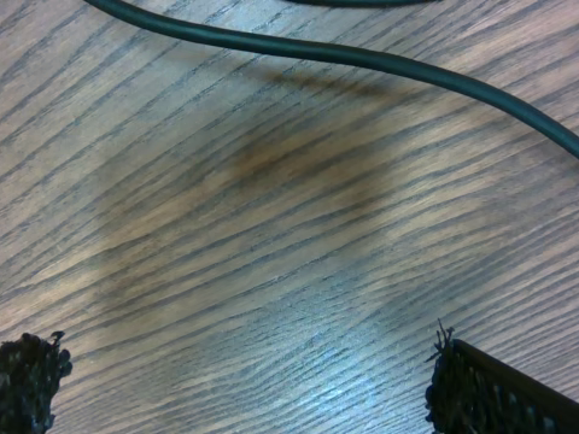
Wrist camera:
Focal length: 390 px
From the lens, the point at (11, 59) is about 12 cm away.
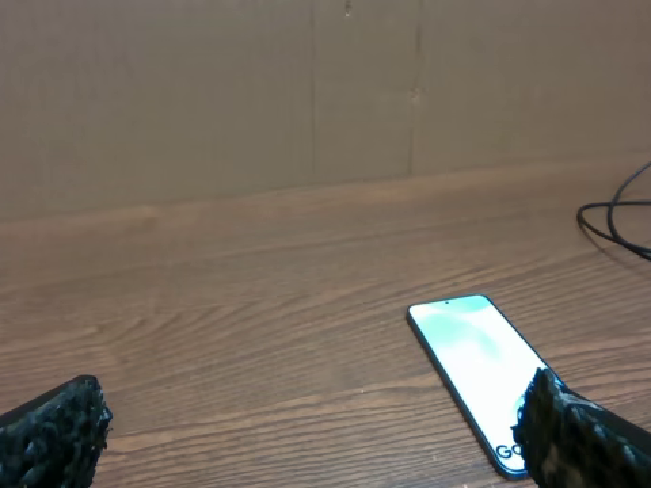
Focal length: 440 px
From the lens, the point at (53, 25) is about 47 cm away.
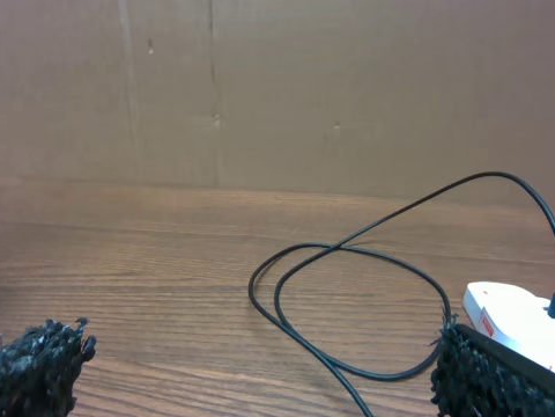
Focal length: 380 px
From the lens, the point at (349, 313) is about 37 cm away.
